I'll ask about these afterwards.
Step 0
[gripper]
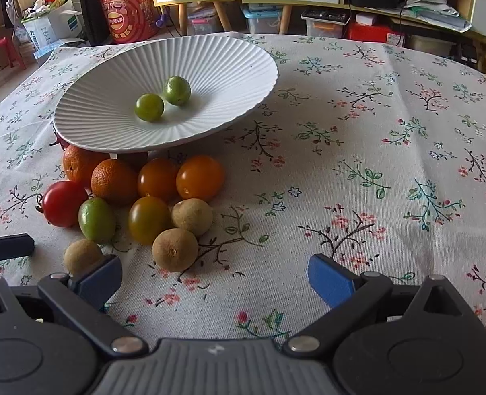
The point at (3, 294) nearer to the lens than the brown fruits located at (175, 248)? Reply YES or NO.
YES
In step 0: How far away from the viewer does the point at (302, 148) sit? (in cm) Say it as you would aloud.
Twenty-three centimetres
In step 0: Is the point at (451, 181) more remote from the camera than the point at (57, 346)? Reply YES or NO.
YES
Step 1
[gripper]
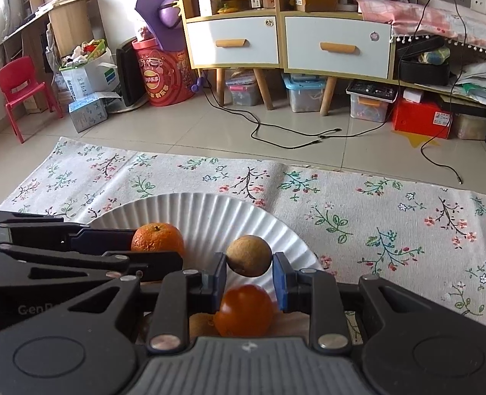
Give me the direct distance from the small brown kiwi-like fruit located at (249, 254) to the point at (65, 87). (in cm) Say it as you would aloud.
One hundred eighty centimetres
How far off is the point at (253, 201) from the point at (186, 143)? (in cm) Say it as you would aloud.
Eighty-one centimetres
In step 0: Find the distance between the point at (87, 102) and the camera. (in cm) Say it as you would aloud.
Twenty-six centimetres
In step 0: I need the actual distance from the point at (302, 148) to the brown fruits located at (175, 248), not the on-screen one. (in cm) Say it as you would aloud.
Thirteen centimetres
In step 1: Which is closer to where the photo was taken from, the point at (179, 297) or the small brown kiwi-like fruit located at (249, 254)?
The point at (179, 297)
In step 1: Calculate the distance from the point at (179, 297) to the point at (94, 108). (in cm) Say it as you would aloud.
One hundred forty-seven centimetres
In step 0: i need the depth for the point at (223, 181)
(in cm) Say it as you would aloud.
Twenty centimetres
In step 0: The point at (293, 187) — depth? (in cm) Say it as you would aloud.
Twenty-one centimetres
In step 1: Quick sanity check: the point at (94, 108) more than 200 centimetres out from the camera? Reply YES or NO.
NO
